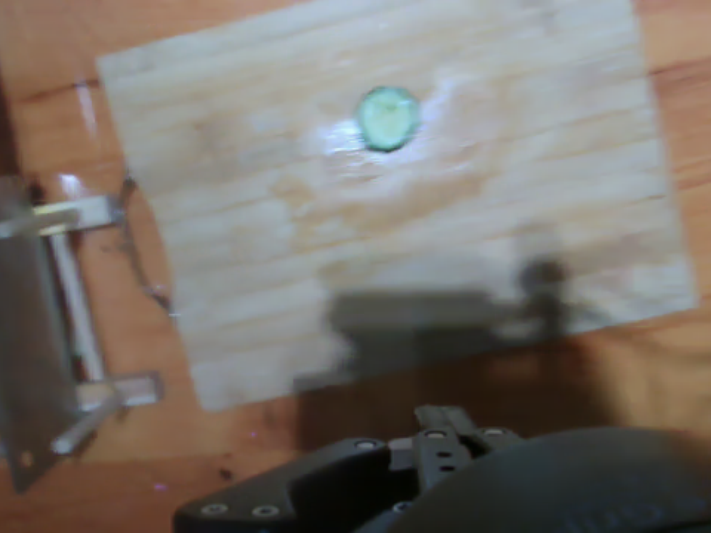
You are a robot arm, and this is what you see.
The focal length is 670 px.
The point at column 49, row 477 sits four hundred seventy-five millimetres from the camera.
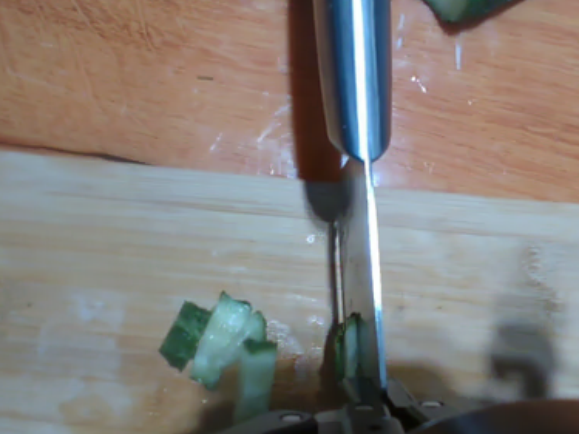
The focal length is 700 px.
The point at column 70, row 335 sits two hundred ninety millimetres from the camera.
